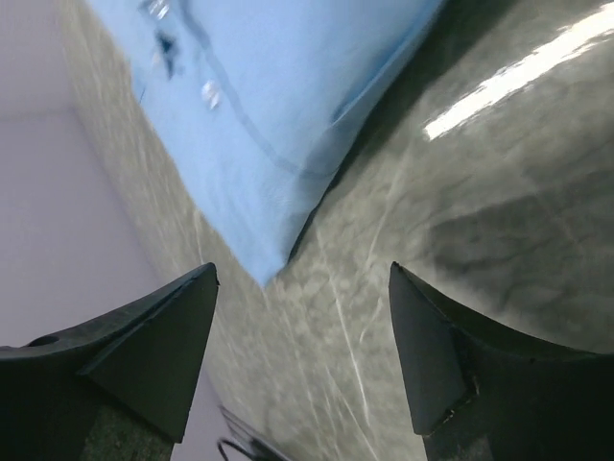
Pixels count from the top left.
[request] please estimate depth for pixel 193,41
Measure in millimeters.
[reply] About 171 mm.
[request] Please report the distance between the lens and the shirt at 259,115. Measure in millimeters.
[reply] About 154 mm.
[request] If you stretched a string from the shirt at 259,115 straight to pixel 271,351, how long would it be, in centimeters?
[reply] About 26.6 cm.
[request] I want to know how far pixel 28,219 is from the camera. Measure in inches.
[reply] About 28.1 in.
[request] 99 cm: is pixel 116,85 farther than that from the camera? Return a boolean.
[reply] False
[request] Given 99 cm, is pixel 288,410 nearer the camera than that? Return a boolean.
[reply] True
